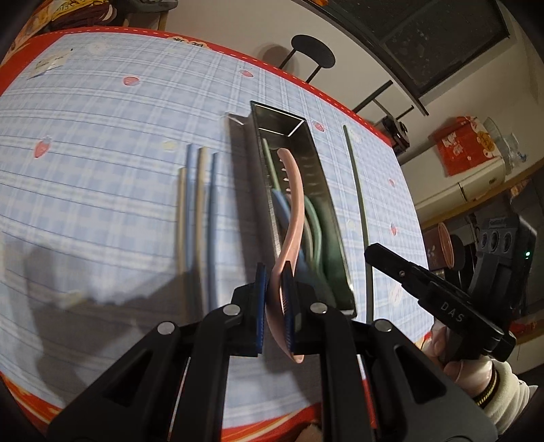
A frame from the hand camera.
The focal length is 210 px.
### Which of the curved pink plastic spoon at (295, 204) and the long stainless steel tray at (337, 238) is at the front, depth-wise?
The curved pink plastic spoon, by the look of it.

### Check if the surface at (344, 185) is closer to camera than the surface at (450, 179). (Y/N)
Y.

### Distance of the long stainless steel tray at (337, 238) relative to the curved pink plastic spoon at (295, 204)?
About 0.124 m.

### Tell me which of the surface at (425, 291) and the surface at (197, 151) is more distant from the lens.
The surface at (197, 151) is the farther one.

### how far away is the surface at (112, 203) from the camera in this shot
Estimated at 0.156 m.

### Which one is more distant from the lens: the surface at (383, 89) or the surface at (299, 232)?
That's the surface at (383, 89).

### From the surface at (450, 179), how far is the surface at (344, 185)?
About 1.620 m, straight-line.

